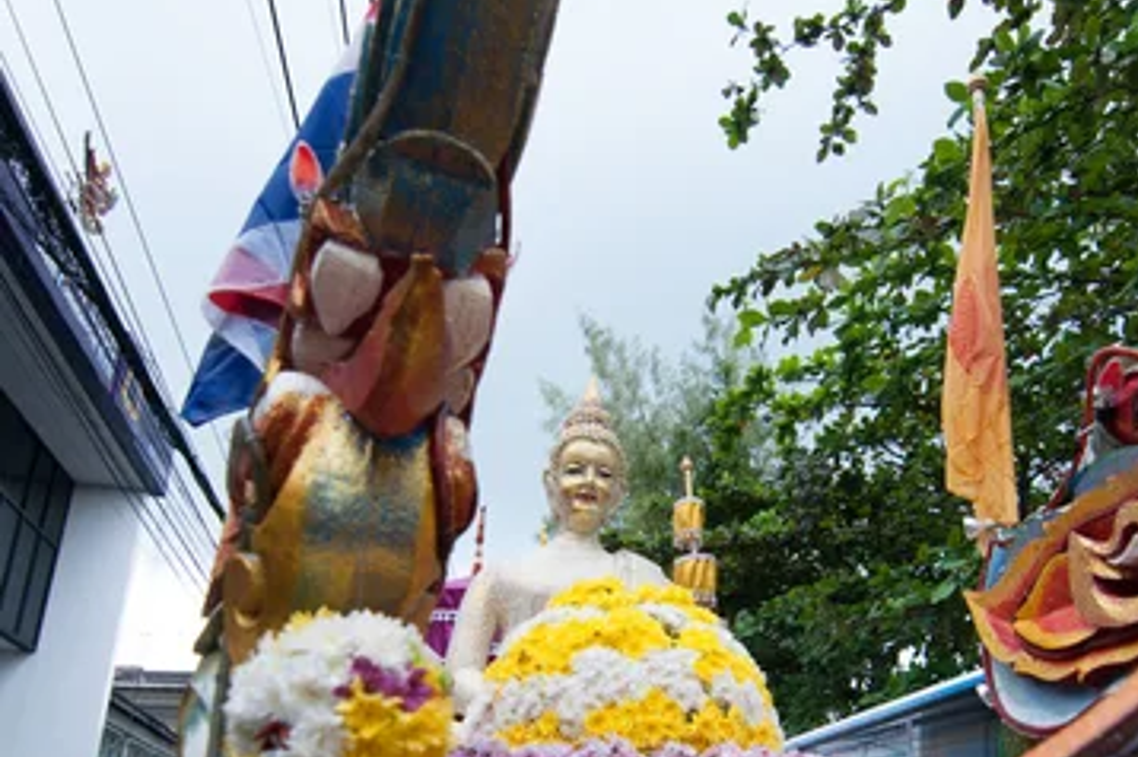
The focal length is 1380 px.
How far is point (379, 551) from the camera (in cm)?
158.1
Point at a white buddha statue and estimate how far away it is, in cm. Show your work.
Position in the image: (561, 555)
Endpoints: (456, 701), (618, 440)
Apparent size = √((618 − 456)² + (701 − 440)²) = 307 px
Actual size ≈ 75.7 cm
Distance from the camera = focal length × actual size ÷ apparent size = 1380 × 75.7 ÷ 307 = 340.3 cm
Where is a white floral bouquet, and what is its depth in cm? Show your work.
Position in the image: (344, 710)
Endpoints: (230, 688), (449, 733)
Apparent size = √((449 − 230)² + (733 − 688)²) = 224 px
Actual size ≈ 21.7 cm
Distance from the camera = focal length × actual size ÷ apparent size = 1380 × 21.7 ÷ 224 = 133.7 cm
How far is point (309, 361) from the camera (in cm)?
160.9
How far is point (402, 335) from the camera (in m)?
1.52
